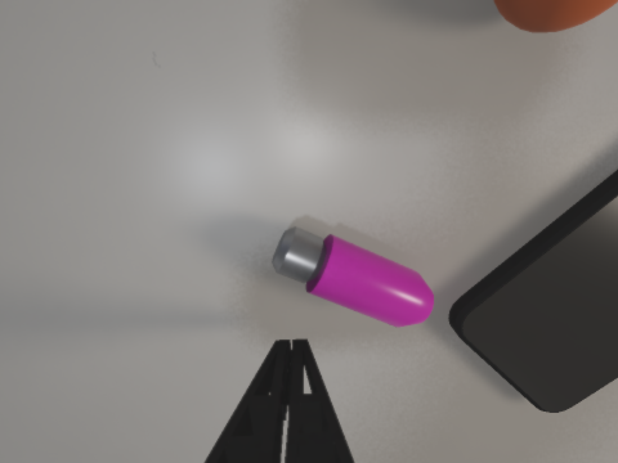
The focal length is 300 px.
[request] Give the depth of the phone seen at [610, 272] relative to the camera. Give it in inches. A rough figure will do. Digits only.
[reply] 4
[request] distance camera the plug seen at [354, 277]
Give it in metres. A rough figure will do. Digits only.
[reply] 0.09
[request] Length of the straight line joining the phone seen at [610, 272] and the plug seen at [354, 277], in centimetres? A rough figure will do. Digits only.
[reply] 9
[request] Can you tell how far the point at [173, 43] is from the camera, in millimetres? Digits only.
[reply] 83
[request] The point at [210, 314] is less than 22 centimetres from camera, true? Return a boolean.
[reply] true
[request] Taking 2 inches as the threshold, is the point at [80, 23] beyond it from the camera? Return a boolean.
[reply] true
